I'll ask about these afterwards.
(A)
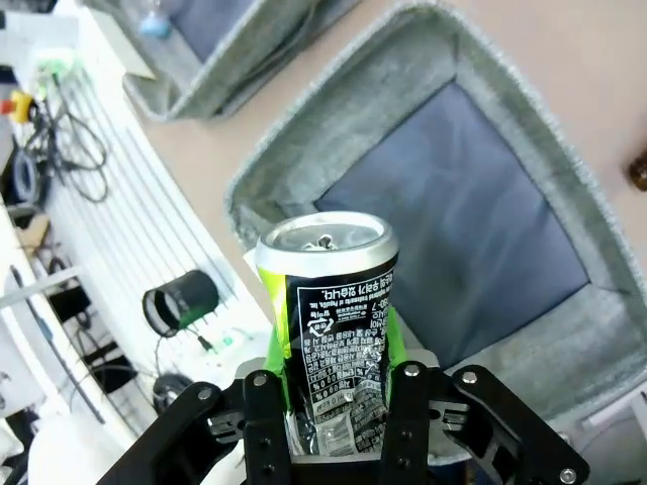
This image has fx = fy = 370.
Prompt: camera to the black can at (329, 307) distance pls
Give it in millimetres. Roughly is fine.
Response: 111

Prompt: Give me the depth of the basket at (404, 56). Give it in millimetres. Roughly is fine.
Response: 224

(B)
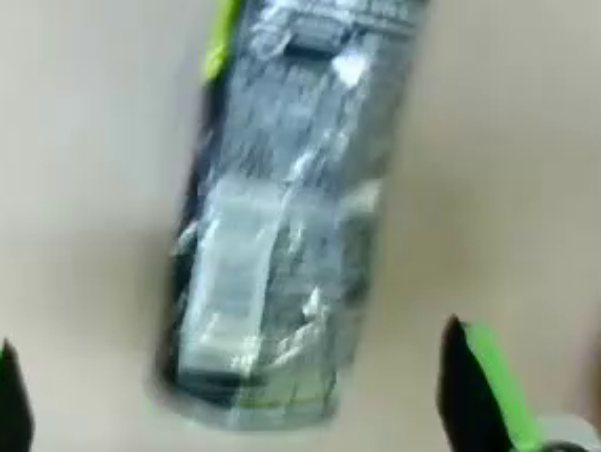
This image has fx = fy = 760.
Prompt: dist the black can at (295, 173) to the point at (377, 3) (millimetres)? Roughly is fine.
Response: 40

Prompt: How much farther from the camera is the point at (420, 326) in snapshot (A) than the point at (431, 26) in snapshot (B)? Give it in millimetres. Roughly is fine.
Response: 125

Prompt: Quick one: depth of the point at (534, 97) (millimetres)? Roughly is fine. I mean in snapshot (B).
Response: 197

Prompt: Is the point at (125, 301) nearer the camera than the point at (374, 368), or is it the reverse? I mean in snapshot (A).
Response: point at (374, 368)

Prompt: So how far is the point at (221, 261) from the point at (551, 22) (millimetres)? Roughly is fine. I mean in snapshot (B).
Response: 109

